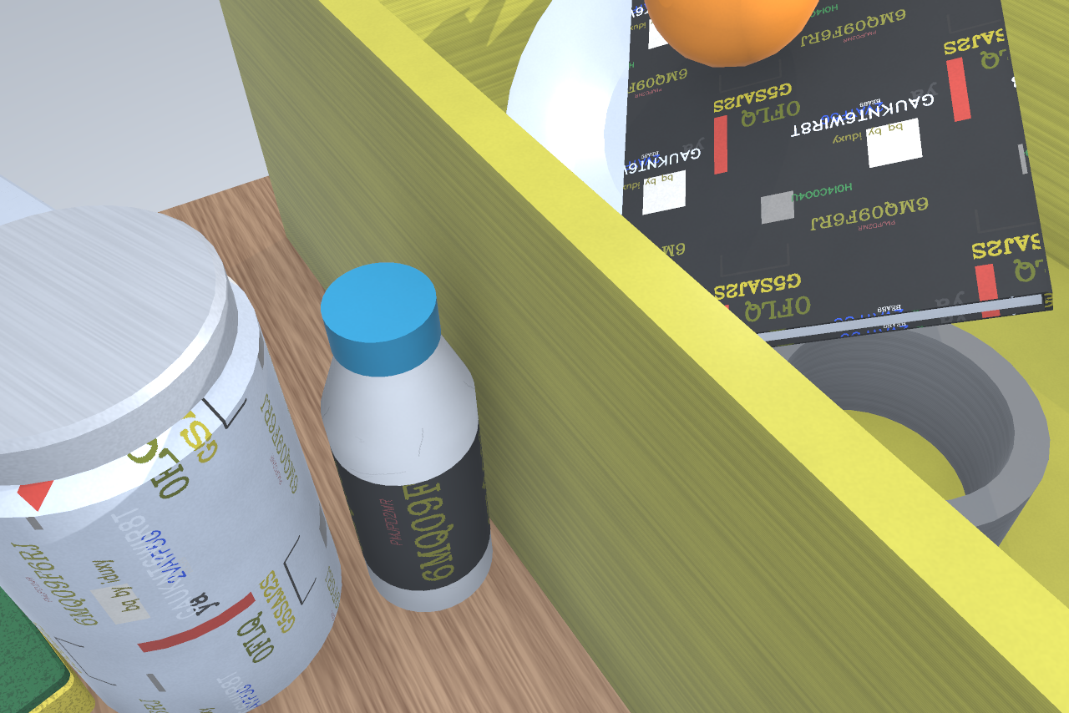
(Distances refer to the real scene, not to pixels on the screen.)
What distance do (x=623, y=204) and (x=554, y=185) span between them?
5.26 inches

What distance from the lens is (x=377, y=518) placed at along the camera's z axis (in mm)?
282

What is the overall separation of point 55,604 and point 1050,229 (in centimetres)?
41.9

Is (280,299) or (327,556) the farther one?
(280,299)

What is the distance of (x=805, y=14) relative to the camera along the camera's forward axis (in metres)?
0.305

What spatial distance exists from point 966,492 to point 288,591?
24.2 centimetres

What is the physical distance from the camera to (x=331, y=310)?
242mm

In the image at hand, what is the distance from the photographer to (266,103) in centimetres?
37.5

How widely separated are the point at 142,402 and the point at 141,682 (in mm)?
109

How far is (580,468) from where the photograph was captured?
24.4cm

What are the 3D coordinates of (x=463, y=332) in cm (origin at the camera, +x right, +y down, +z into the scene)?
(-2.1, -0.7, 28.1)

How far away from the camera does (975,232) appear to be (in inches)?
10.68

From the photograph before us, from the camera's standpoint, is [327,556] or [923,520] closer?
[923,520]

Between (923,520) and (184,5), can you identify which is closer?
(923,520)

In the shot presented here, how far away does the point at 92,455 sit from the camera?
0.201 metres

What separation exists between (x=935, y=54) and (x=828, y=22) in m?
0.041

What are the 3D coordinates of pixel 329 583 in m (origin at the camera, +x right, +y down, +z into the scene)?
(-0.067, 0.074, 0.306)

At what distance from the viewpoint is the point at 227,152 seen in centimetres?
207.4

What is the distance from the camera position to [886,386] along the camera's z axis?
1.180 ft

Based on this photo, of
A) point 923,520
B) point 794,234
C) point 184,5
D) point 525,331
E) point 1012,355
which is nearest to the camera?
point 923,520

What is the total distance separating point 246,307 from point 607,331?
10.3cm

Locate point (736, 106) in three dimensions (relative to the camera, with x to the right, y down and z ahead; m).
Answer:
(0.071, -0.088, 0.330)

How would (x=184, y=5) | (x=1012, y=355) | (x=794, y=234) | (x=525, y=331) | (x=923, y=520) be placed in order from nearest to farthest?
(x=923, y=520), (x=525, y=331), (x=794, y=234), (x=1012, y=355), (x=184, y=5)
